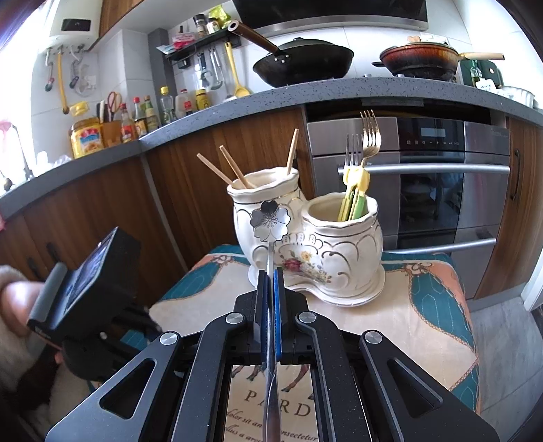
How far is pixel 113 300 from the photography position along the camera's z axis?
9.6 cm

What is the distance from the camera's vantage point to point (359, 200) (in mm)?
217

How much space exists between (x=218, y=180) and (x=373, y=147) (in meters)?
0.39

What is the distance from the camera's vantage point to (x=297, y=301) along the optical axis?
9.1 cm

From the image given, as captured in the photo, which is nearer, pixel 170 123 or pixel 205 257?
pixel 205 257

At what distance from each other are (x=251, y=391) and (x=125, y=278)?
15.3cm

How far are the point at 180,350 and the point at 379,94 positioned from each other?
0.46 m

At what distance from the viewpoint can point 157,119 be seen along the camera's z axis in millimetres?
831

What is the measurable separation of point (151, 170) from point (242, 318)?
0.62 metres

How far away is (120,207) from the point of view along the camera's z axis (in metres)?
0.46

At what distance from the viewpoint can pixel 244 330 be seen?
0.248 ft

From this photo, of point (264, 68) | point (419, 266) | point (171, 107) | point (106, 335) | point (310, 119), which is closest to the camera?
point (106, 335)

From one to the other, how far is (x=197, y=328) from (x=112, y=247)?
17.3cm

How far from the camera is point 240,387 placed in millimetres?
160

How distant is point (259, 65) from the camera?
0.55 metres

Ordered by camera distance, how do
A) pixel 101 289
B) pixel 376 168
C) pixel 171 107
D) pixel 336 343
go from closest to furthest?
pixel 336 343, pixel 101 289, pixel 376 168, pixel 171 107

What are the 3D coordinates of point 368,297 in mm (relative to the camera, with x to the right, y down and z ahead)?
(107, 84, 208)

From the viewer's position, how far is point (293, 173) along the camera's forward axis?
0.22 metres

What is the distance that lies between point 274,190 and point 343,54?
59.7cm

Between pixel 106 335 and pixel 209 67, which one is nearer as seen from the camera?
pixel 106 335

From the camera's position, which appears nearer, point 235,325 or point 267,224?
point 235,325

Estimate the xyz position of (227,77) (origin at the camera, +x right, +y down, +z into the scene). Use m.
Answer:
(-0.213, -0.700, 0.854)

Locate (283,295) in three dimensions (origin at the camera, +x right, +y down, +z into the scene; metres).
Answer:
(0.005, 0.033, 0.092)
